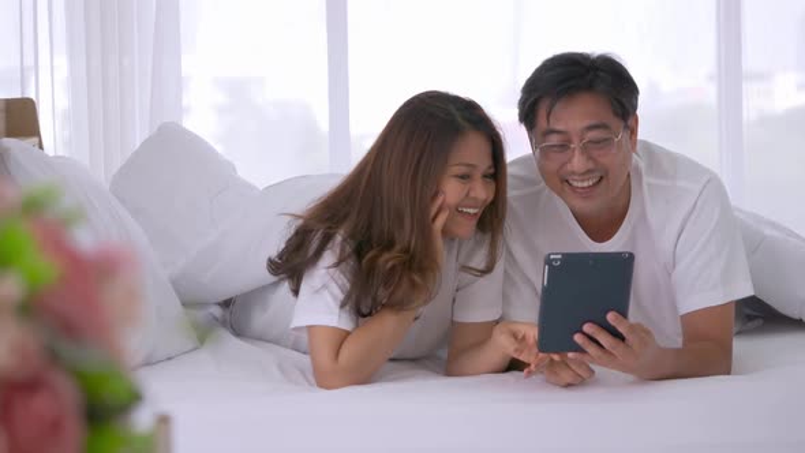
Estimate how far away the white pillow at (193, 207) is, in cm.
328.0
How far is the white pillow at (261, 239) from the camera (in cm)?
307.7
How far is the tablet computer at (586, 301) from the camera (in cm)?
254.7
